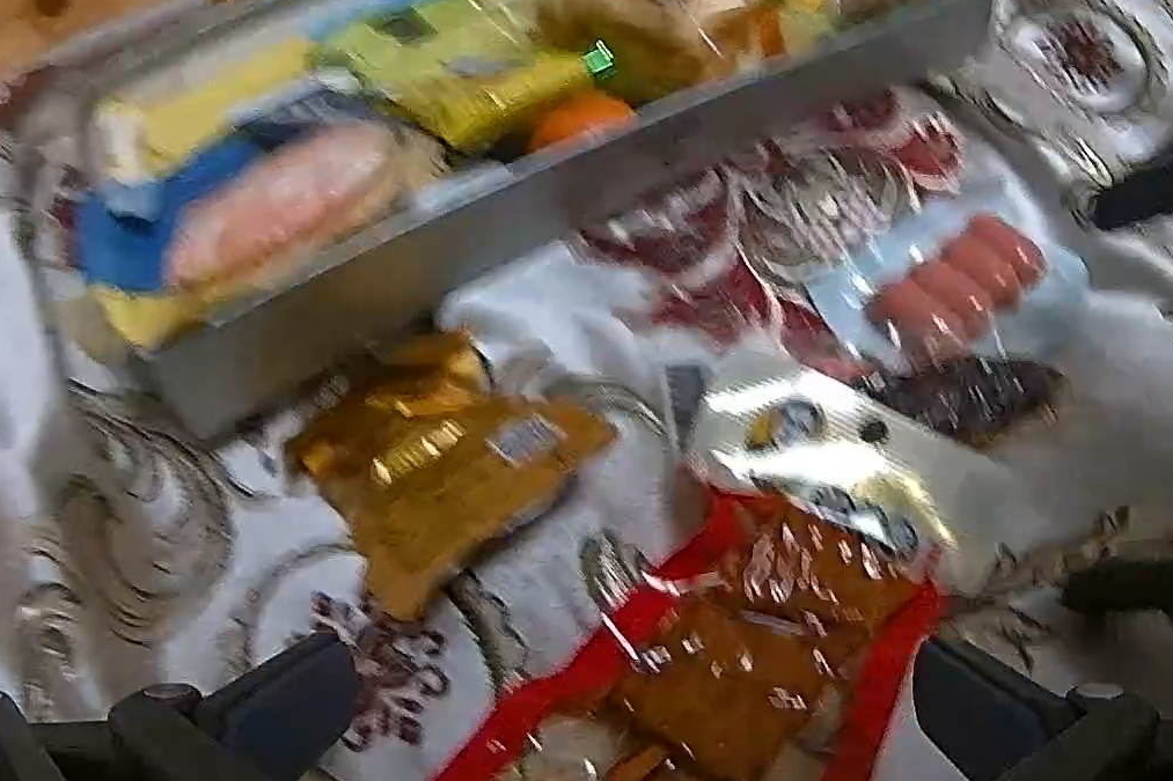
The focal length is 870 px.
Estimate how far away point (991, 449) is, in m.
0.215
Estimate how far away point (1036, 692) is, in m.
0.107
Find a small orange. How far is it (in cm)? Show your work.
Pixel: (588, 113)
Endpoints: (533, 131), (624, 102)
Size in pixels = sqrt((624 - 533)^2 + (131 - 102)^2) = 96 px
Actual size: about 3.0 cm
Distance from the camera = focal length * actual size / size in pixels = 870 * 3.0 / 96 = 27.2 cm
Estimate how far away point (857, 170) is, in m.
0.280
